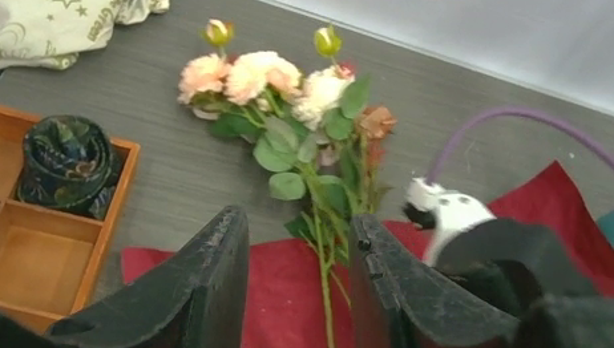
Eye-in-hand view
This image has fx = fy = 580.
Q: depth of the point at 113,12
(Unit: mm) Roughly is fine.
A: About 602 mm.
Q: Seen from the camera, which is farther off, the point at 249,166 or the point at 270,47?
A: The point at 270,47.
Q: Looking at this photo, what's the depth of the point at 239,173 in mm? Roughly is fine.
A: About 611 mm.
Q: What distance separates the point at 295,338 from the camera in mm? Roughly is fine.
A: About 533 mm.
